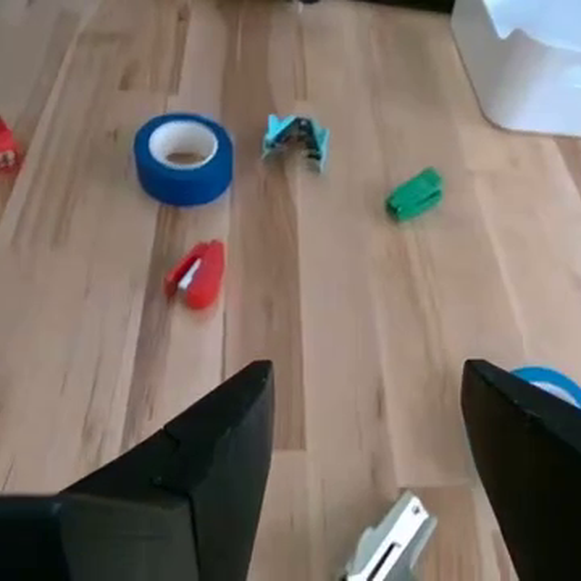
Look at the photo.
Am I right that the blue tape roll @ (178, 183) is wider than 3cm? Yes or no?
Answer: yes
